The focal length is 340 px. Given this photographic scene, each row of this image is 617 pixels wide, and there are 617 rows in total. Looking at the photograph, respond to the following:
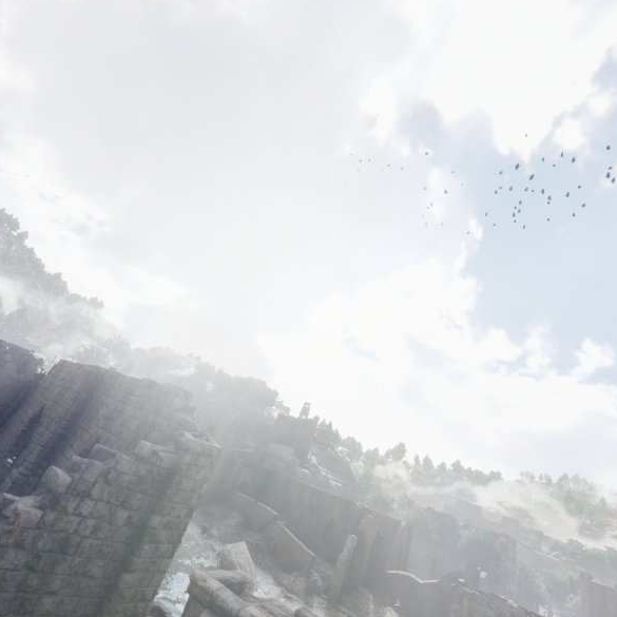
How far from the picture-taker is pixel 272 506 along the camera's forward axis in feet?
165

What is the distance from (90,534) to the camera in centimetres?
882

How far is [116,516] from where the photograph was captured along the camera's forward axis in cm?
926

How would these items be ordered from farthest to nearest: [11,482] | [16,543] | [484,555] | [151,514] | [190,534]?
[484,555]
[190,534]
[11,482]
[151,514]
[16,543]

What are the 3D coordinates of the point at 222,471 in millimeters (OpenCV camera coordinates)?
(-11905, 22657, 46444)

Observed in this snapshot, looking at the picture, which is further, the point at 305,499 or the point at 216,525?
the point at 305,499

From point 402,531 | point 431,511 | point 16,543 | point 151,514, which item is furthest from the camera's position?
point 431,511

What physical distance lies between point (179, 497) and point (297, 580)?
2996 centimetres

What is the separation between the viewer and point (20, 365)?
2622 cm

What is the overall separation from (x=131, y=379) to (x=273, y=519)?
32.4 meters

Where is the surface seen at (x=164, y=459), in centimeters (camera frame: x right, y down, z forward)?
(-439, 462, 1026)

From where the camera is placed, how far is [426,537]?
69720 millimetres

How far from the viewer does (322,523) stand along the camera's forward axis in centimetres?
4591

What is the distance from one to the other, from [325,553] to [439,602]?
1404 cm

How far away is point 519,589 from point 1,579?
9855cm

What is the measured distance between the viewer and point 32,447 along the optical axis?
57.2 feet

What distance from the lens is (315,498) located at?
157 feet

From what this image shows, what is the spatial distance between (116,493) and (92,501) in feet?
1.92

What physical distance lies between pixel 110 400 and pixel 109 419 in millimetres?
1215

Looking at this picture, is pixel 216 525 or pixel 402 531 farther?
pixel 402 531

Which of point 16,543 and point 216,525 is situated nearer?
point 16,543

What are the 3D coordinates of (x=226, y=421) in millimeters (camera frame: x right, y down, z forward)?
(-11469, 15892, 47031)

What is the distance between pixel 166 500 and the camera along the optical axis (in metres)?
10.0
